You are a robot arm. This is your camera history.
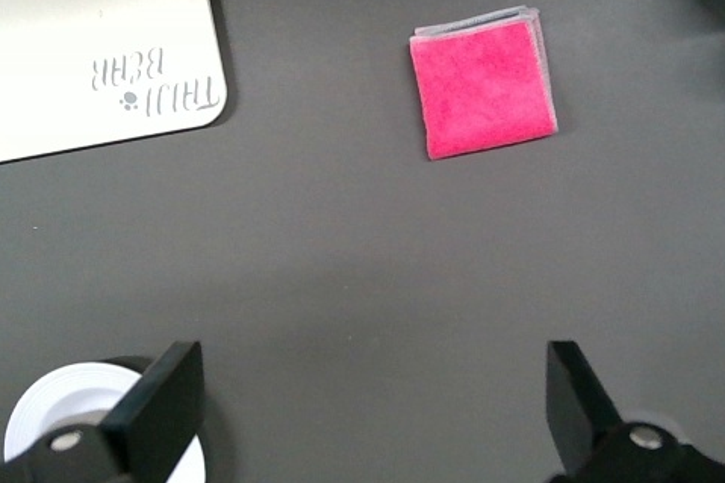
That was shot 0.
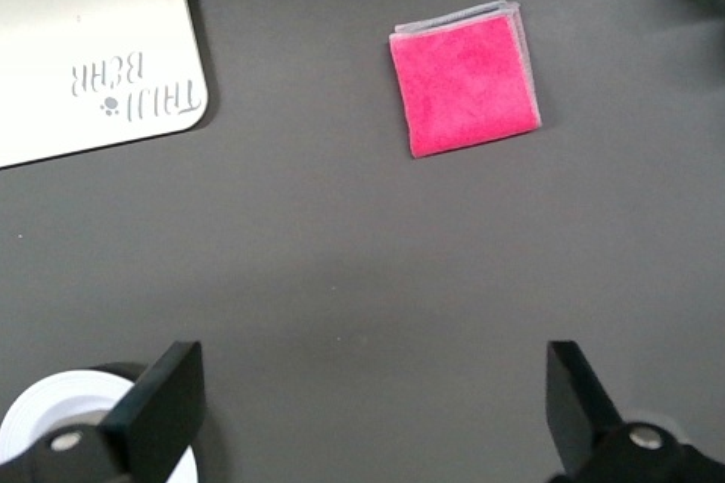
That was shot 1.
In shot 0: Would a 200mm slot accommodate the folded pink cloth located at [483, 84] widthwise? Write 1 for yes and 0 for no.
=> 1
